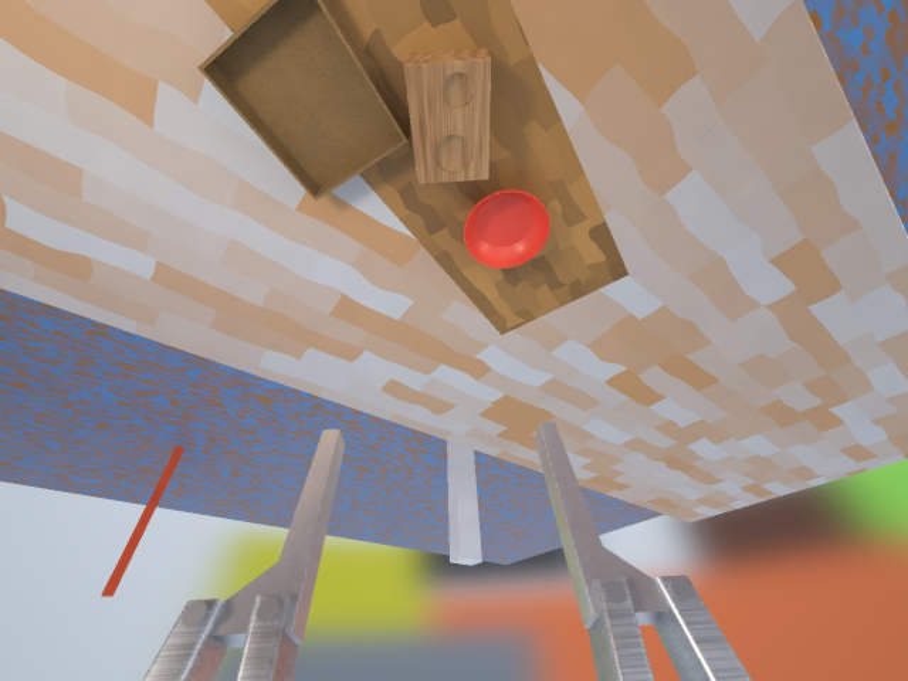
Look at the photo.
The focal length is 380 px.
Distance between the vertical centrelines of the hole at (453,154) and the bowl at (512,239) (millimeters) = 112 mm
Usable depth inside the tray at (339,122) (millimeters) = 22 mm
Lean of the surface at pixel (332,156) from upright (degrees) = 90°
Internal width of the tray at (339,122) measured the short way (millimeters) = 115 mm
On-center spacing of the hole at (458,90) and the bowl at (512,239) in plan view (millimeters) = 157 mm
